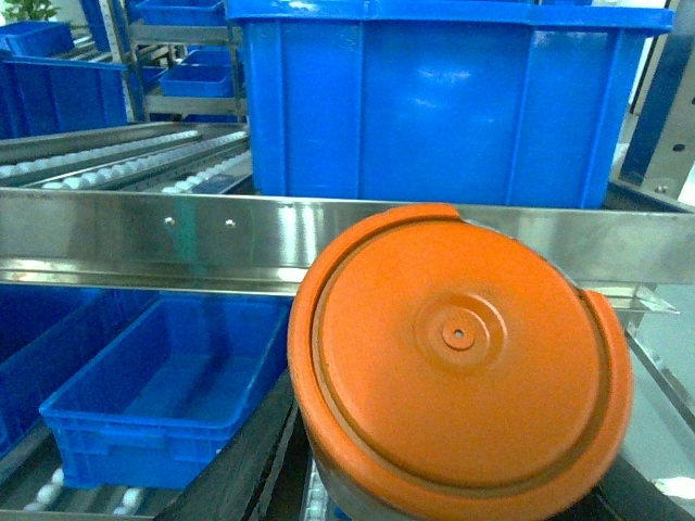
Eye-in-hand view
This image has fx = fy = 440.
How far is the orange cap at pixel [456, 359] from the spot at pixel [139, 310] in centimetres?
137.1 cm.

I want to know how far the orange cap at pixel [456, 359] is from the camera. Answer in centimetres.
6.3 cm.

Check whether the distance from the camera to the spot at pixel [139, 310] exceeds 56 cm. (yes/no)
Yes.

